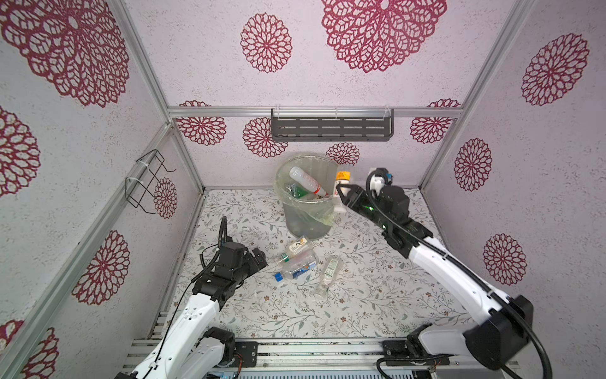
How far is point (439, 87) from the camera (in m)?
0.894
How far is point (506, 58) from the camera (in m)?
0.777
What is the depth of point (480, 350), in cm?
44.1
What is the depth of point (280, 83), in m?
0.881
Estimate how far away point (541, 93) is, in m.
0.667
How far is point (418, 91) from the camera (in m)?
0.905
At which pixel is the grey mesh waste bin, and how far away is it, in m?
(303, 225), 1.033 m
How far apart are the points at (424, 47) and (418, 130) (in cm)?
32.7
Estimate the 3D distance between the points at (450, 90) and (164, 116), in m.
1.124
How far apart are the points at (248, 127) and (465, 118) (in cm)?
89.9
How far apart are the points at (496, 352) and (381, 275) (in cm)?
51.9
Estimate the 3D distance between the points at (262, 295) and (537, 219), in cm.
90.5
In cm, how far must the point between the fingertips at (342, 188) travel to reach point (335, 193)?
3.8
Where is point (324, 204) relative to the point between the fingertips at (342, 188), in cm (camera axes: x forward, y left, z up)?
6.1, 5.1, -5.0
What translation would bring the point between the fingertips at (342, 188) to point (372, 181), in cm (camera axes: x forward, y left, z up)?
-8.0, -7.1, 1.2
